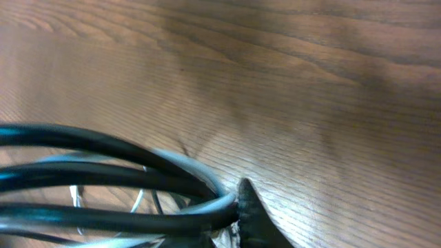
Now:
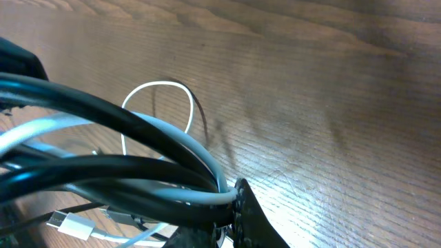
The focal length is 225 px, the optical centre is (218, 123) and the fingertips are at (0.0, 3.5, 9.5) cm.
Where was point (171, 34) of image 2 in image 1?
[151, 58]
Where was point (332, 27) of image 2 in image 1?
[298, 57]
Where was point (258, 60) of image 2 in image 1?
[233, 86]
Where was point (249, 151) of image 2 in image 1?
[227, 171]
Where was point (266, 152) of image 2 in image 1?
[242, 172]
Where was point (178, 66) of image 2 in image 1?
[158, 89]
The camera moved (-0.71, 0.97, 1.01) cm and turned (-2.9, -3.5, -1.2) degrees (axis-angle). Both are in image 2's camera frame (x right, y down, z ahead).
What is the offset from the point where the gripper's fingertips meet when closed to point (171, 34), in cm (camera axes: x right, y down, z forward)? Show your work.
Same point in image 1: (151, 58)
Lens distortion: small, but the parallax is too slight for a reliable depth
Estimated depth ~ 24.8 cm
Right of the camera = (x - centre x) * depth / focal length = (171 - 218) * 24.8 / 225 = -5.2 cm
Down from the camera = (y - centre y) * depth / focal length = (34 - 123) * 24.8 / 225 = -9.8 cm
Offset = (right, down, depth) - fingertips = (-5.2, -9.8, 24.8) - (0.0, 3.5, 9.5) = (-5.2, -13.3, 15.3) cm
If I closed now, would that point be between the fingertips? no
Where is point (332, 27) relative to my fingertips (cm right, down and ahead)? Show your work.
Same point in image 1: (298, 57)
Lens distortion: small, but the parallax is too slight for a reliable depth
Estimated depth ~ 16.5 cm
Right of the camera ~ 8.5 cm
Down from the camera ~ -7.1 cm
Offset = (right, down, depth) - fingertips = (8.5, -7.1, 16.5) - (0.0, 3.5, 9.5) = (8.5, -10.6, 7.0) cm
If I closed now, would that point be between the fingertips? no
